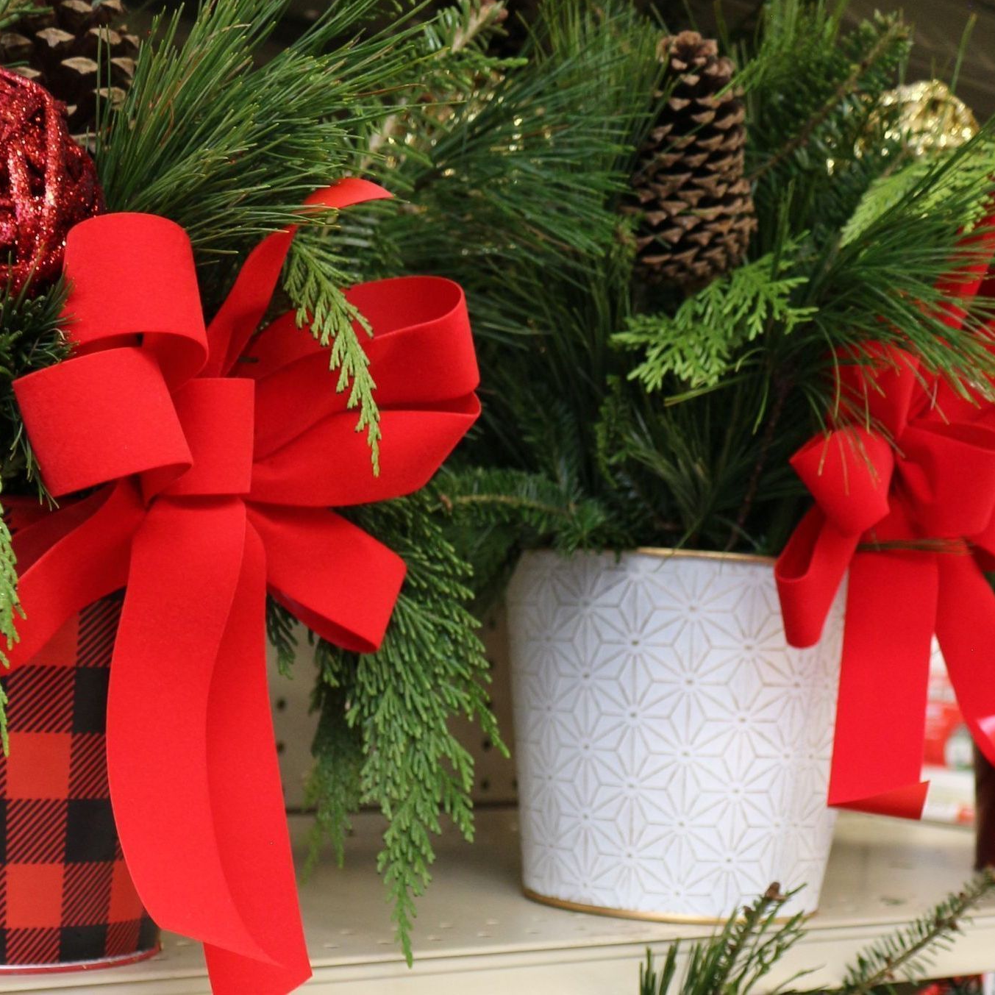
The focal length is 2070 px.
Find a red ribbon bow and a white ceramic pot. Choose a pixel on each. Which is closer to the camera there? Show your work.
Red ribbon bow: at (218, 546), depth ≈ 74.1 cm
White ceramic pot: at (668, 734), depth ≈ 95.3 cm
Depths: 74.1 < 95.3
Closer to the camera: red ribbon bow
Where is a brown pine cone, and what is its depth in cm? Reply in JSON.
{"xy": [692, 170], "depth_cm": 92.6}
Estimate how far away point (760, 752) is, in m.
0.95
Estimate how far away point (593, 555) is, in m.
0.97
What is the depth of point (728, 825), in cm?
94.9
